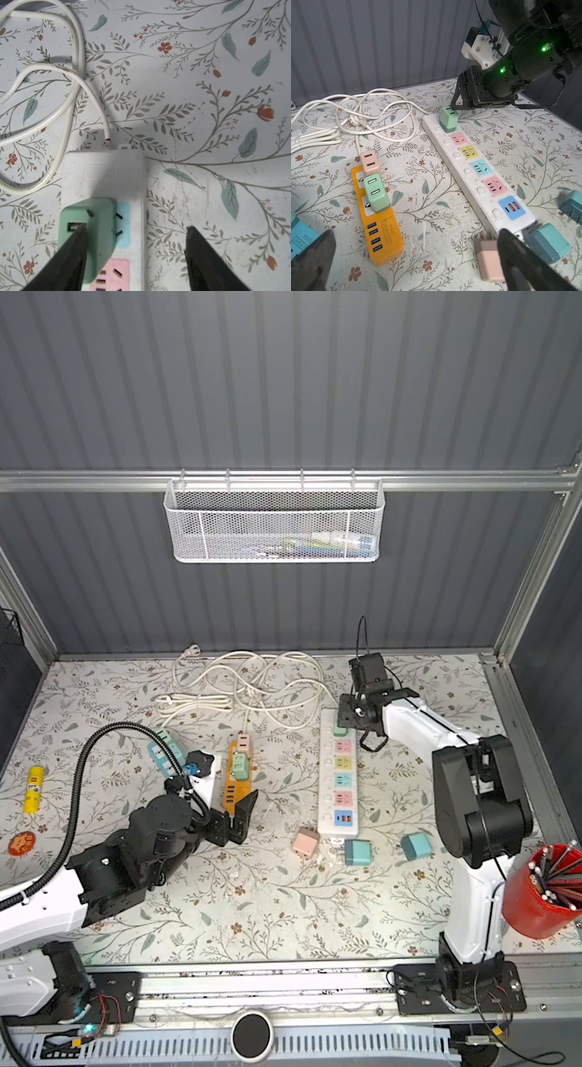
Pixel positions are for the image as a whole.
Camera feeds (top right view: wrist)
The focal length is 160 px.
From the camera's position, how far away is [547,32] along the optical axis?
220mm

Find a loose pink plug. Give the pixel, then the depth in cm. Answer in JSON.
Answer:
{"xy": [489, 259], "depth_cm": 25.0}

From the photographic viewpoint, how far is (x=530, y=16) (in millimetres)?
224

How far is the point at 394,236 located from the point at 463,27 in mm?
656

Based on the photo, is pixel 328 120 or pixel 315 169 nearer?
pixel 315 169

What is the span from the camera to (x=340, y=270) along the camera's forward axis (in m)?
0.218

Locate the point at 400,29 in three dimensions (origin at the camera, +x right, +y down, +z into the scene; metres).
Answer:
(-0.112, -0.332, 0.489)

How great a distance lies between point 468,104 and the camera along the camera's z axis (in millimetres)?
320

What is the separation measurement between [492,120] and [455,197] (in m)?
0.282

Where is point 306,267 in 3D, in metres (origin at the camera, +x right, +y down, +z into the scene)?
(-0.056, 0.049, 0.064)

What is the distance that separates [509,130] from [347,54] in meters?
0.512

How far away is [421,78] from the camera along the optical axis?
64.3 centimetres

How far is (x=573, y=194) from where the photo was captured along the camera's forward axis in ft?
1.127

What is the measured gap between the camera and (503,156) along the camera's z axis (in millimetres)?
421

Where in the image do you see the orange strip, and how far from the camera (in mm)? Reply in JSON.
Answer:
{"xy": [382, 239], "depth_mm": 228}

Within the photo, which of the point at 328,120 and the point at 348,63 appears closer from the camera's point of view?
the point at 328,120

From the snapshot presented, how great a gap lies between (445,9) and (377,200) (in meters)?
0.580

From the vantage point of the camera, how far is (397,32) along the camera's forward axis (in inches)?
19.31

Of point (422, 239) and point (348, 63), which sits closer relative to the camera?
point (422, 239)
